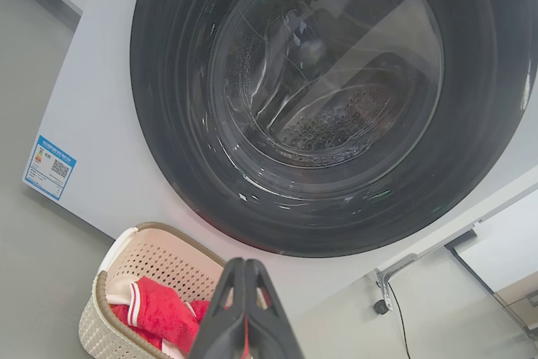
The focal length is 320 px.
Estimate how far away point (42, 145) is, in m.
0.479
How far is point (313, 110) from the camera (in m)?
0.440
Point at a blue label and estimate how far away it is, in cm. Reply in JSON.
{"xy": [48, 168], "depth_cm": 50.0}
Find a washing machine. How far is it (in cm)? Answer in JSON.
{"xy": [108, 159], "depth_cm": 47.5}
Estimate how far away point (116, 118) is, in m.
0.437
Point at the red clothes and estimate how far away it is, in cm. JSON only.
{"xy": [160, 313], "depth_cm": 44.6}
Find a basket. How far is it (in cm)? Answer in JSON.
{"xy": [114, 338], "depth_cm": 37.6}
